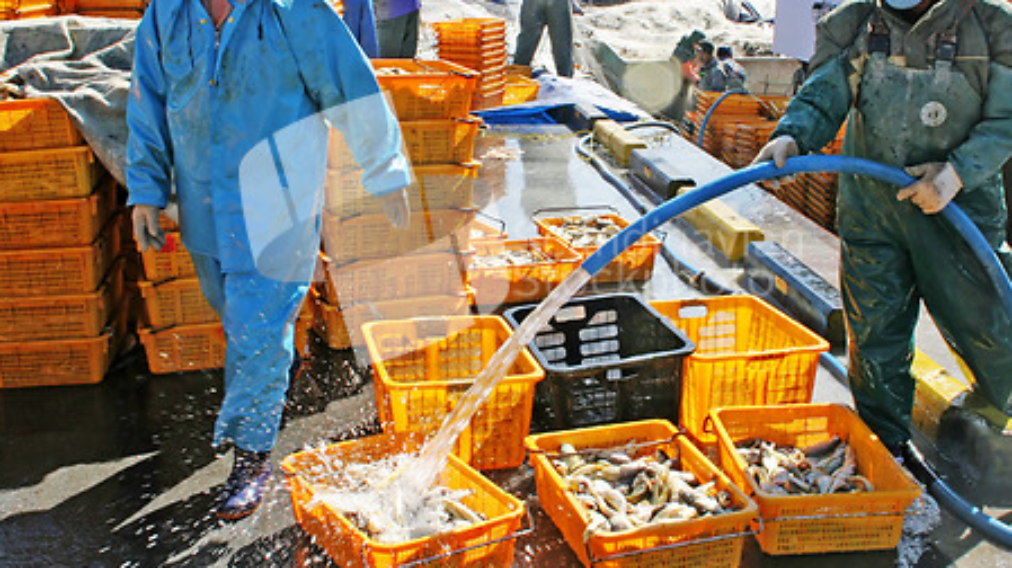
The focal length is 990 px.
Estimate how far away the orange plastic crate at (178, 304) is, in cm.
455.1
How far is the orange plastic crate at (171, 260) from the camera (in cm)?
450.8
